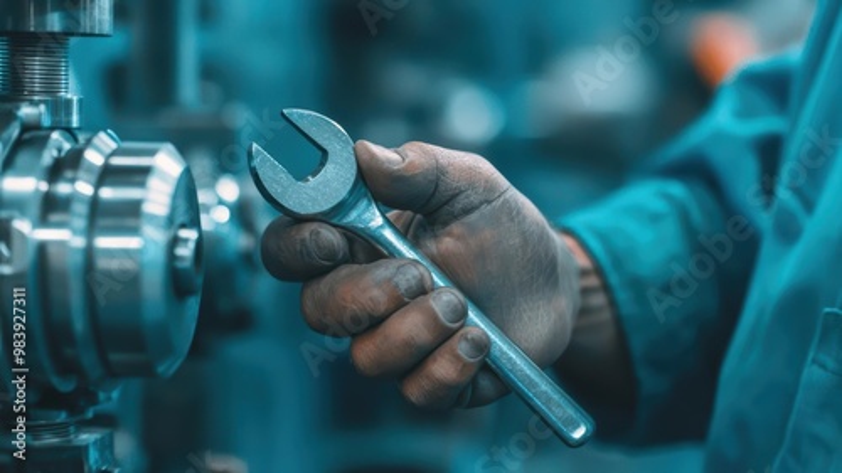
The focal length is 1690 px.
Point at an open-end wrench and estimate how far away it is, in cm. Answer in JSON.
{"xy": [374, 228], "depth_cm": 67.8}
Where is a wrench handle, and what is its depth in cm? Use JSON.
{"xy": [500, 350], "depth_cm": 68.7}
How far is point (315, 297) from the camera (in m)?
0.706
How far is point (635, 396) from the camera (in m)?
0.925
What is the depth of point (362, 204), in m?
0.677
